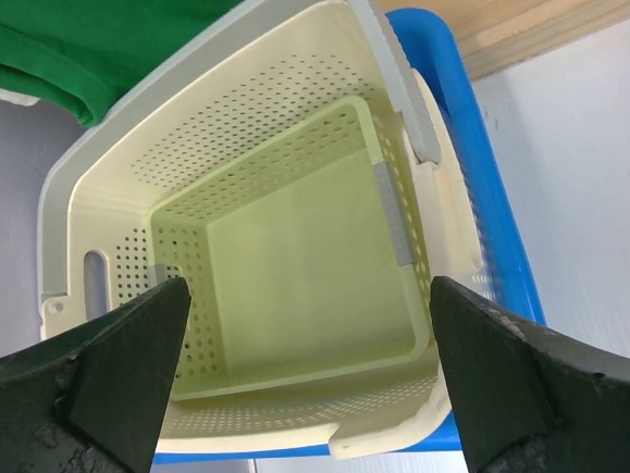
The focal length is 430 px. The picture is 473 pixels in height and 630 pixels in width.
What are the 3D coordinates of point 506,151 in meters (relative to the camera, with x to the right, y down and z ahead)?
(0.174, -0.077, 0.385)

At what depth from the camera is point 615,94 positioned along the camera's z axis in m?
0.345

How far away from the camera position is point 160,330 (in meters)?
0.121

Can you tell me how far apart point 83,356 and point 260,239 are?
1.401ft

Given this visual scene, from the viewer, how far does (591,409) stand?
0.064m

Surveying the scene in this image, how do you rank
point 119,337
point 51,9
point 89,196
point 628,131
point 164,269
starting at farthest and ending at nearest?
point 164,269 > point 89,196 > point 628,131 > point 51,9 > point 119,337

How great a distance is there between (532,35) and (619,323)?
243 mm

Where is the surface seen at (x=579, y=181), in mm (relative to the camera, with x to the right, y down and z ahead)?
(222, -46, 353)

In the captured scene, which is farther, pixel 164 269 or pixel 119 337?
pixel 164 269

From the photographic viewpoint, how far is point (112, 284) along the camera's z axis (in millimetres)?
442

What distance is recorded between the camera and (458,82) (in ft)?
0.952

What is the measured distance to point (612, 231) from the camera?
1.110ft

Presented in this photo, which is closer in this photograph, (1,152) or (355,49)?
(355,49)

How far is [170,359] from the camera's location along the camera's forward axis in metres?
0.130

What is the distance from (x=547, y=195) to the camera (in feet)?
1.194

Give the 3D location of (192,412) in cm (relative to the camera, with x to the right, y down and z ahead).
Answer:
(-12.2, 17.4, 41.9)

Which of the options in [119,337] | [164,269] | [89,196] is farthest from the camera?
[164,269]

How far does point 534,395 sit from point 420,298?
216mm

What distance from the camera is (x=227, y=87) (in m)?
0.333

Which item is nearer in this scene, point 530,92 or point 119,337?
point 119,337

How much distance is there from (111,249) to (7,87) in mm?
196

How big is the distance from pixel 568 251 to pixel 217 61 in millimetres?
319

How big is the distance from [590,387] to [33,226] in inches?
18.21
